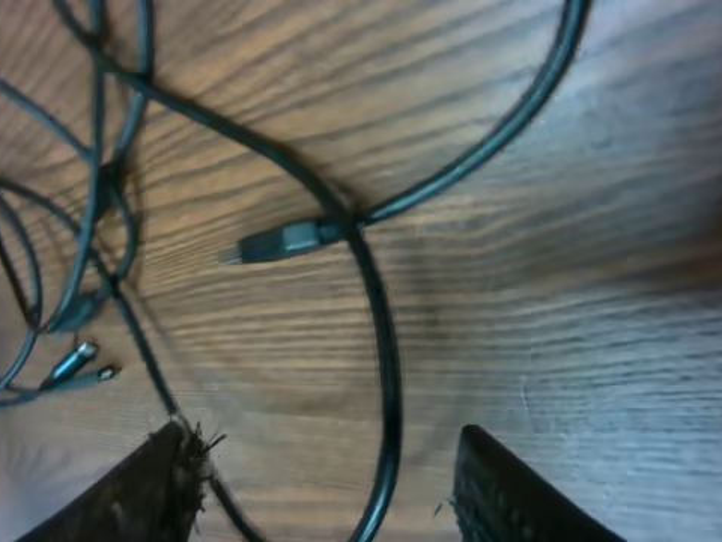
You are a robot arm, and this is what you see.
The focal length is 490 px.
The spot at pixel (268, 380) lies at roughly 18.4 cm from the camera.
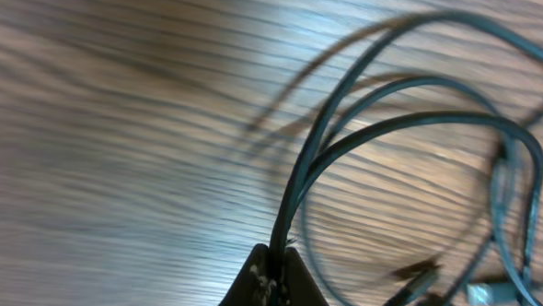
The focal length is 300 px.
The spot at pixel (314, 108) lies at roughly 12.6 cm from the camera.
